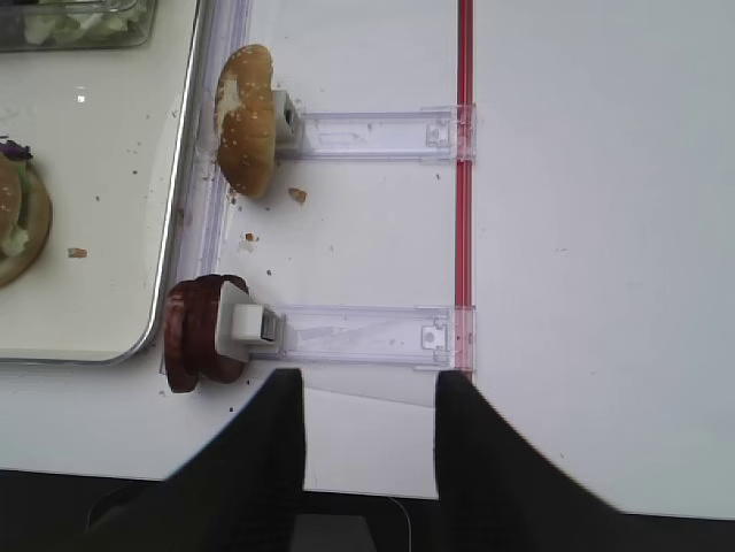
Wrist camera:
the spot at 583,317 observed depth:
332mm
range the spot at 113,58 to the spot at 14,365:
225mm
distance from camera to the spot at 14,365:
358mm
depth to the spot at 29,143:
401mm
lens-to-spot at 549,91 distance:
375mm
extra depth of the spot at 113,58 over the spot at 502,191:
56mm
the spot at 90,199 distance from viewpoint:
384mm
